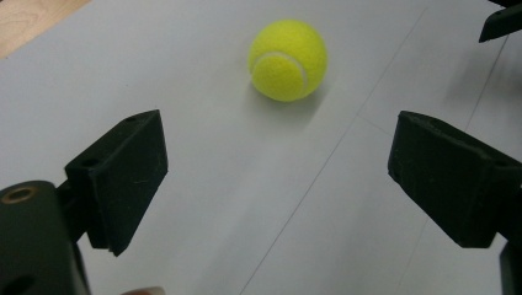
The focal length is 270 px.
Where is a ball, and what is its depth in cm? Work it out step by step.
Position in the image: (287, 59)
Opposite edges: (288, 20), (288, 101)
Size in the image = 101 - 20 = 81 px
True size: about 6.2 cm
Distance = focal length * true size / size in the image = 270 * 6.2 / 81 = 20.7 cm
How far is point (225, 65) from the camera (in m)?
0.263
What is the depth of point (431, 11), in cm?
31.8
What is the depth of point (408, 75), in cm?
27.6
